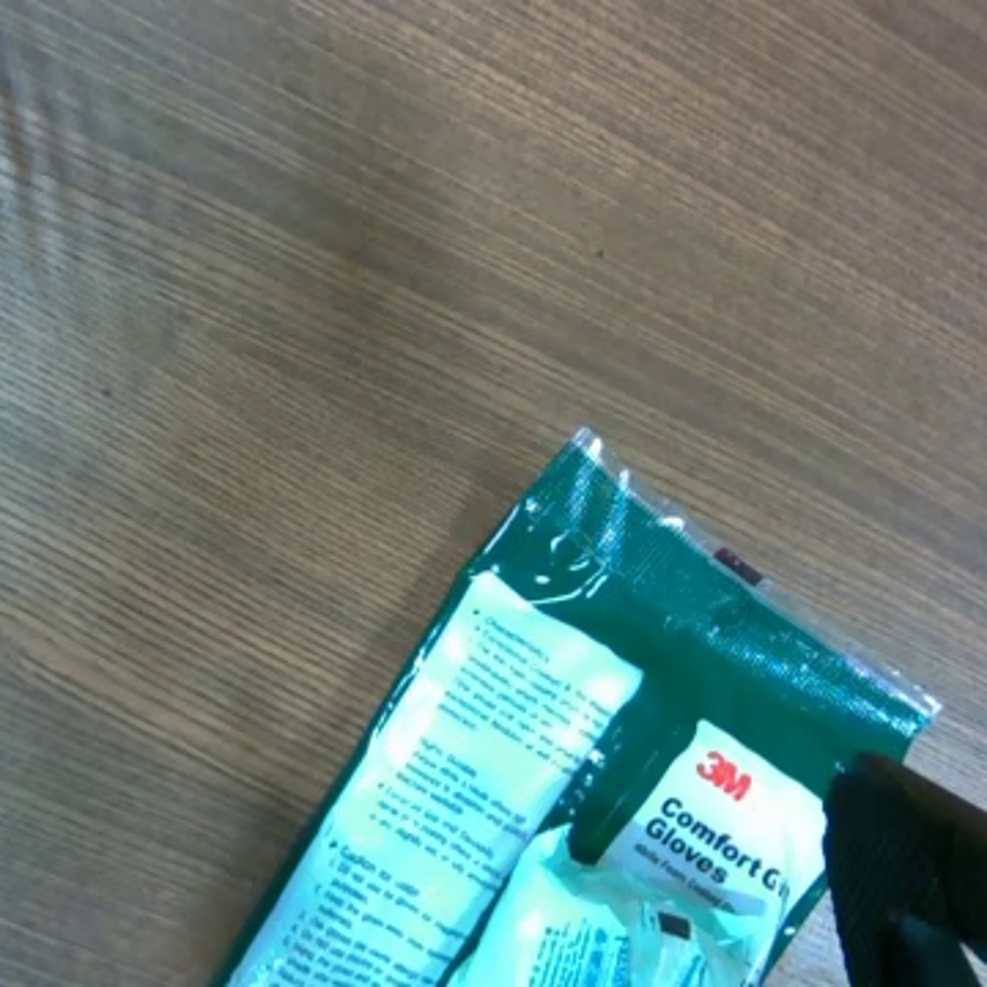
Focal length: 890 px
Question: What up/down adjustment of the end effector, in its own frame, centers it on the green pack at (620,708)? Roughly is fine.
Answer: Down by 3 inches.

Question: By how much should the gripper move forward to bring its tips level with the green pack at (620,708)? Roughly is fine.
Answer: Approximately 5 inches.

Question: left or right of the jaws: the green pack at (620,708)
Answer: Right.

